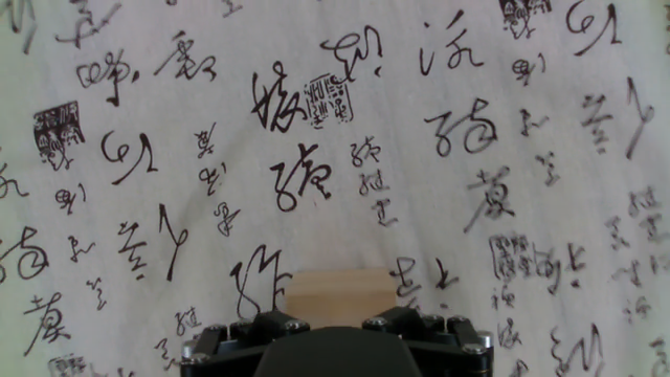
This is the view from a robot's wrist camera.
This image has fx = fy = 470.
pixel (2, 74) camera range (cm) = 33.4
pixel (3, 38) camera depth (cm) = 33.2
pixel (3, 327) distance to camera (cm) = 34.8
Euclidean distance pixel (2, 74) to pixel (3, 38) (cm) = 2.6
